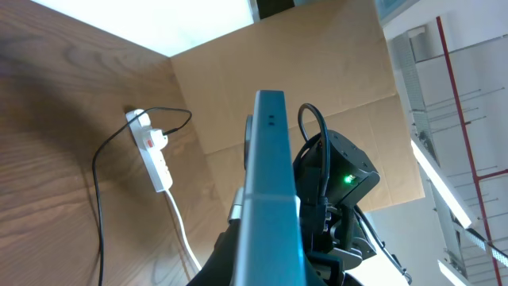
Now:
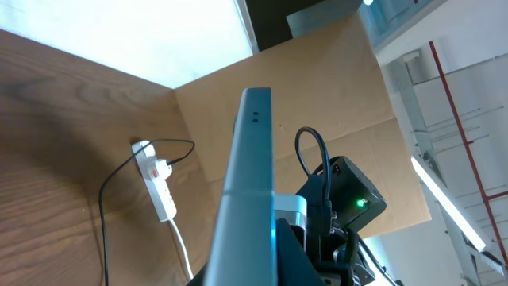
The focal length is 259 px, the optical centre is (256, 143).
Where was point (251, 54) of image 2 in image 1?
[251, 22]
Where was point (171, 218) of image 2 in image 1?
[167, 189]
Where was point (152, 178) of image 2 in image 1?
[148, 148]
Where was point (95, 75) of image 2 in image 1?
[85, 36]
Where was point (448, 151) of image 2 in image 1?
[444, 131]
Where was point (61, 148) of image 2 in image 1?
[50, 113]
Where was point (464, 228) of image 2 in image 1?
[453, 206]
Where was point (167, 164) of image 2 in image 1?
[163, 134]
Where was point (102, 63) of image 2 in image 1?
[93, 24]
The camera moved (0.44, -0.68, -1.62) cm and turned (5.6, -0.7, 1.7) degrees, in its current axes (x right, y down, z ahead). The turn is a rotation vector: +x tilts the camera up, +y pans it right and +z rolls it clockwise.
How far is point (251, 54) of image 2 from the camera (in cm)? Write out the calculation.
In image 1: (251, 22)
Lens distortion: small
With the camera's turn undone = (251, 22) rotated by (-5.6, 0.7, -1.7) degrees = (251, 52)
Parallax in y = 52 - 54 = -2 px, too small to triangulate
Depth ~ 98.8 cm
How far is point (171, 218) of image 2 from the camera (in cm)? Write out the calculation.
In image 1: (167, 189)
Lens distortion: small
With the camera's turn undone = (167, 189) rotated by (-5.6, 0.7, -1.7) degrees = (170, 218)
Parallax in x = 170 - 171 = -1 px, too small to triangulate
Depth ~ 67.3 cm
